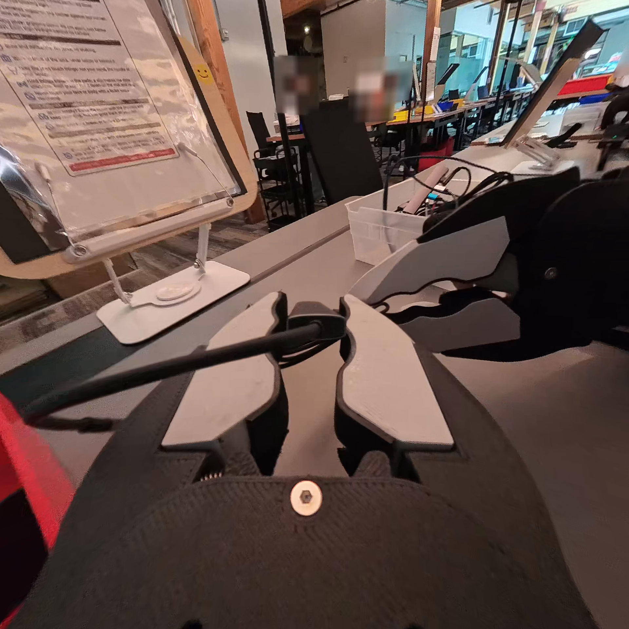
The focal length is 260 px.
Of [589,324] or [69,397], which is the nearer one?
[69,397]

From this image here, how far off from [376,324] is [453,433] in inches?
1.83

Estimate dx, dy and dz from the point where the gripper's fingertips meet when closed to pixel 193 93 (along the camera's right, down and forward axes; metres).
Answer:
(-0.167, -0.295, 0.221)

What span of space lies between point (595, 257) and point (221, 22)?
5.891m

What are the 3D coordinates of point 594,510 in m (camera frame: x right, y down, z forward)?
(0.181, 0.127, 0.171)

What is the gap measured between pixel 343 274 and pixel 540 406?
31.2cm

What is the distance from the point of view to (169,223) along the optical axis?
332mm

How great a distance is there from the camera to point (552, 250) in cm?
12.5

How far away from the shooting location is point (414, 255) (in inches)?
5.45

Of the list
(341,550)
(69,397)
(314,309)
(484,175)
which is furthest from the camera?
(484,175)

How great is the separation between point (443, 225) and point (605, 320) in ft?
0.304

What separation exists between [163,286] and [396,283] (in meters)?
0.467

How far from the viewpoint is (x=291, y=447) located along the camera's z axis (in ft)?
0.743

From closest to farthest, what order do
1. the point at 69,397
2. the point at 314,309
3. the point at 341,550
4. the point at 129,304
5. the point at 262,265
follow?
the point at 341,550, the point at 69,397, the point at 314,309, the point at 129,304, the point at 262,265

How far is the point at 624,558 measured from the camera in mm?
153

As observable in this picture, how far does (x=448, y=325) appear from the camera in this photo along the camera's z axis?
0.475ft

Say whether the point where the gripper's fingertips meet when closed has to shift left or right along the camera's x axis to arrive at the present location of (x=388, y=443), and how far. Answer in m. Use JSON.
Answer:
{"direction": "right", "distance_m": 0.018}

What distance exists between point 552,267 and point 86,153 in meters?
0.433

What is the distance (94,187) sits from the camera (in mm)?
297

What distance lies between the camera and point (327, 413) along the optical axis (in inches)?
9.78

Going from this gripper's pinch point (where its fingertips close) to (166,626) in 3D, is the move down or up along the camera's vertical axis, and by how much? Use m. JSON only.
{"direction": "down", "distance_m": 0.053}

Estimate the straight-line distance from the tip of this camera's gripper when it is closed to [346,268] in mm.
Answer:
349

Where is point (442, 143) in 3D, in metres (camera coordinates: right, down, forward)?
(2.108, -2.820, 4.348)

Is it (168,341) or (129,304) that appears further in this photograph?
(129,304)

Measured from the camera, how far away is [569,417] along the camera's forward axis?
220 millimetres

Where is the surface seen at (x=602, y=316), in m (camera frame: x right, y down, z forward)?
(0.142, 0.001, 0.130)
